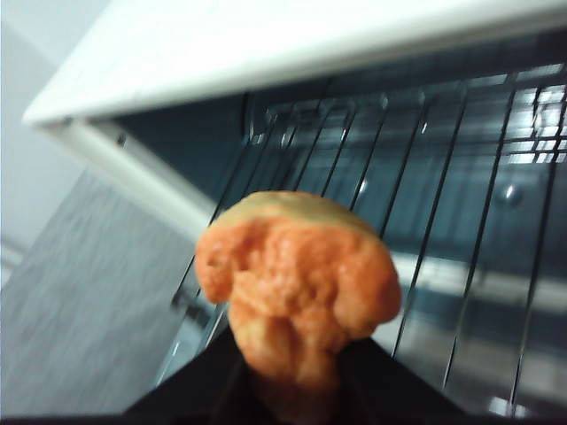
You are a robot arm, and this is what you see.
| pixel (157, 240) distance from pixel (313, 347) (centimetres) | 42 |
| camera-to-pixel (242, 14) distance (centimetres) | 12 |
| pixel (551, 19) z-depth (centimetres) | 7 |
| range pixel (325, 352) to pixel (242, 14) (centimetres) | 10 |
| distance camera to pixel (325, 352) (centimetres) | 8 |
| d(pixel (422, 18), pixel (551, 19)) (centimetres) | 2 |
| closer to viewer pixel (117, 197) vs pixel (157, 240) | pixel (157, 240) |
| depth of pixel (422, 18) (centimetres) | 8 |
